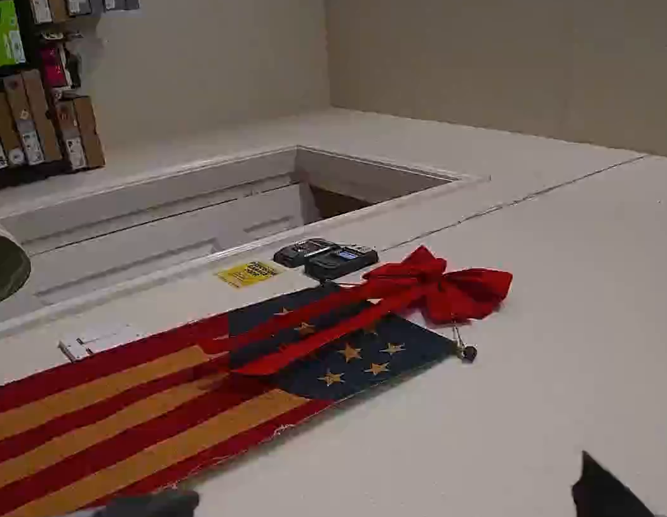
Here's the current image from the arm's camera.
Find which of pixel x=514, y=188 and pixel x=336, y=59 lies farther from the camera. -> Pixel x=336, y=59.
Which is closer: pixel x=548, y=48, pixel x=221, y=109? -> Pixel x=548, y=48.
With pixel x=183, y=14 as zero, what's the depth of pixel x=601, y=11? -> About -0.64m.
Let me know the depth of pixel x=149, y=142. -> About 2.55m.
